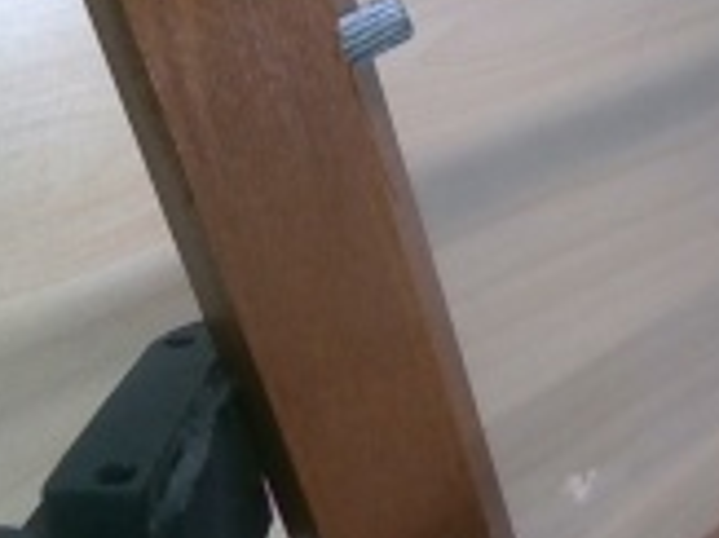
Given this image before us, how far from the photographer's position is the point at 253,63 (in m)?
0.078

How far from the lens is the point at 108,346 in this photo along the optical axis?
0.615 feet

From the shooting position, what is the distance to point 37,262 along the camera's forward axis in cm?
19.4

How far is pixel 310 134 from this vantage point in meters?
0.080

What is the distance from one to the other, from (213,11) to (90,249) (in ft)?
0.431

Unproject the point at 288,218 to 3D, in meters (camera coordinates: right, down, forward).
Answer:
(-0.006, -0.004, 0.079)

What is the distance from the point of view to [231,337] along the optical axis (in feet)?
0.262

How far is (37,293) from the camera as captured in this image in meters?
0.190

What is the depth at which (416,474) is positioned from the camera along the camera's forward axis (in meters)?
0.084

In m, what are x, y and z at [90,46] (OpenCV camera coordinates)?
(-0.062, -0.052, 0.231)

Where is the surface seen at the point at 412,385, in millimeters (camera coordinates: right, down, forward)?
(5, 10, 83)

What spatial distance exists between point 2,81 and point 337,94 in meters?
0.160

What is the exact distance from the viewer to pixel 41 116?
215 mm

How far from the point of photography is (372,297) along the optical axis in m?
0.082
